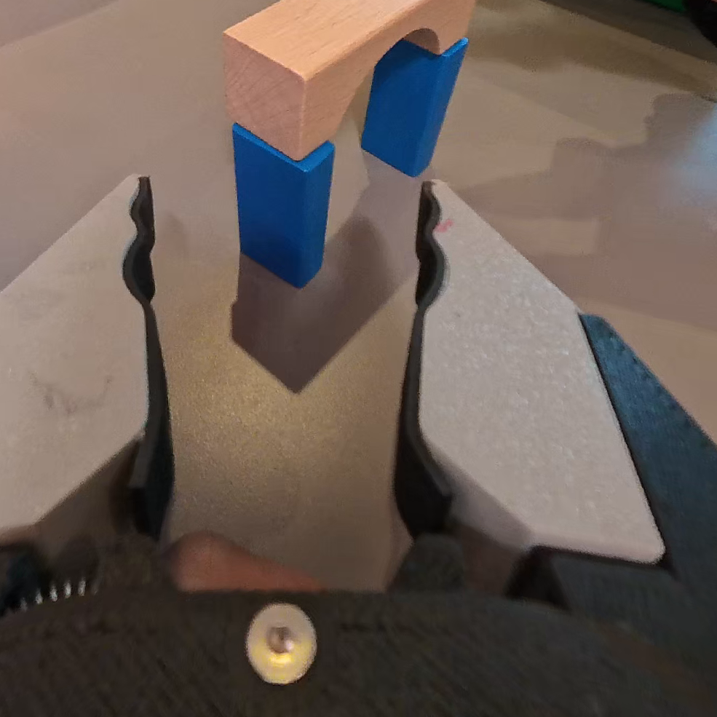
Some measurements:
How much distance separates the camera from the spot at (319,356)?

about 19.9 centimetres

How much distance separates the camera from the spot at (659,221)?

about 24.9 centimetres

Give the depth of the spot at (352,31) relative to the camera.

about 14.2 centimetres

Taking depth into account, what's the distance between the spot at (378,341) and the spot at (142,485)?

about 13.8 centimetres

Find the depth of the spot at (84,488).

about 6.7 centimetres

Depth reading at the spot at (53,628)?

about 5.4 centimetres

